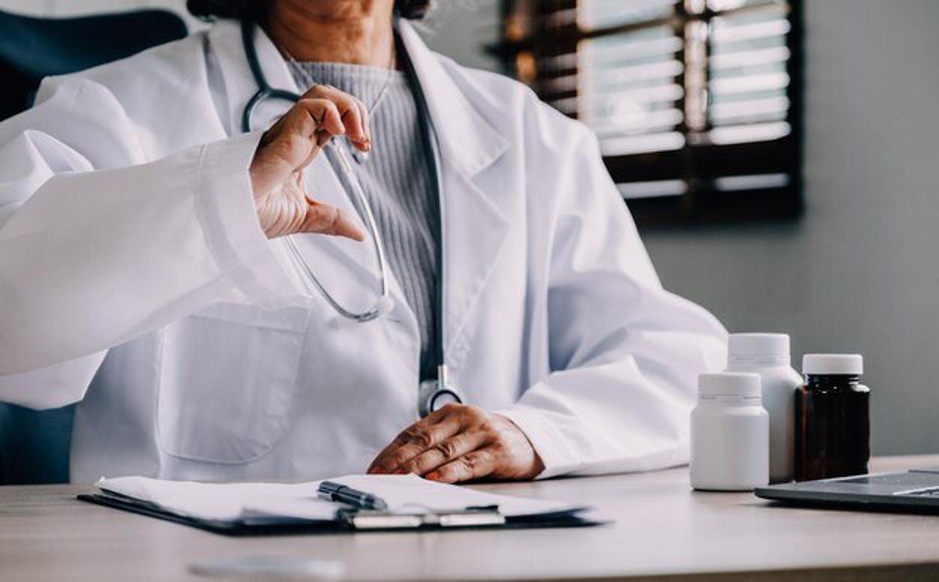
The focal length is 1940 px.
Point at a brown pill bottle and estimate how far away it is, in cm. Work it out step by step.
Location: (831, 417)
Edge pixels: (828, 477), (834, 354)
Size in the image = sqrt((834 - 828)**2 + (477 - 354)**2) = 123 px
Real size ~ 8.0 cm
Distance from the camera = focal length * real size / size in the image = 1940 * 8.0 / 123 = 126.2 cm
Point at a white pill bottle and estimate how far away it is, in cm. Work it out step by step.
Location: (773, 392)
Edge pixels: (756, 333), (791, 480)
Size in the image = sqrt((791 - 756)**2 + (480 - 333)**2) = 151 px
Real size ~ 10.0 cm
Distance from the camera = focal length * real size / size in the image = 1940 * 10.0 / 151 = 128.5 cm
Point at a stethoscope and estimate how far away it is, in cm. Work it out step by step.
Location: (383, 303)
Edge pixels: (248, 18), (458, 402)
Size in the image = sqrt((458 - 248)**2 + (402 - 18)**2) = 438 px
Real size ~ 35.8 cm
Distance from the camera = focal length * real size / size in the image = 1940 * 35.8 / 438 = 158.6 cm
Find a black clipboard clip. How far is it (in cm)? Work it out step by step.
Location: (422, 518)
Edge pixels: (339, 519), (504, 518)
Size in the image = sqrt((504 - 339)**2 + (519 - 518)**2) = 165 px
Real size ~ 8.8 cm
Distance from the camera = focal length * real size / size in the image = 1940 * 8.8 / 165 = 103.5 cm
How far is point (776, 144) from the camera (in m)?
2.103
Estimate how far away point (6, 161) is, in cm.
145.0
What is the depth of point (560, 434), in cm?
140.0
